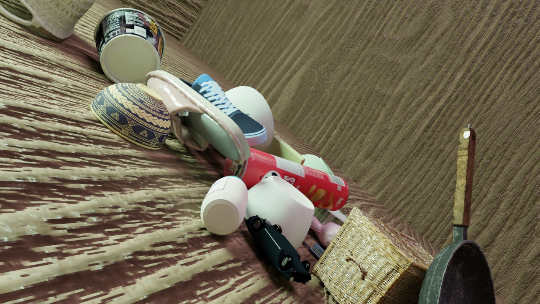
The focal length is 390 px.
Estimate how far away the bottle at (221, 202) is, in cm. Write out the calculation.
Edges: (224, 176), (224, 235)
Real span ≈ 7.5 cm
Span in the image = 235 - 176 = 59 px
Distance = focal length * real span / span in the image = 390 * 7.5 / 59 = 49.6 cm
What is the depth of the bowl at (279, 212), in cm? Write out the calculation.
Edges: (247, 190), (309, 228)
Real span ≈ 10.9 cm
Span in the image = sqrt((309 - 247)^2 + (228 - 190)^2) = 73 px
Distance = focal length * real span / span in the image = 390 * 10.9 / 73 = 58.2 cm
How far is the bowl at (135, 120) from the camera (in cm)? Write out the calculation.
Edges: (99, 92), (167, 136)
Real span ≈ 11.7 cm
Span in the image = sqrt((167 - 99)^2 + (136 - 92)^2) = 81 px
Distance = focal length * real span / span in the image = 390 * 11.7 / 81 = 56.3 cm
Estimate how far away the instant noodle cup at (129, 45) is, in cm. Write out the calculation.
Edges: (130, 8), (130, 83)
Real span ≈ 14.3 cm
Span in the image = 83 - 8 = 75 px
Distance = focal length * real span / span in the image = 390 * 14.3 / 75 = 74.4 cm
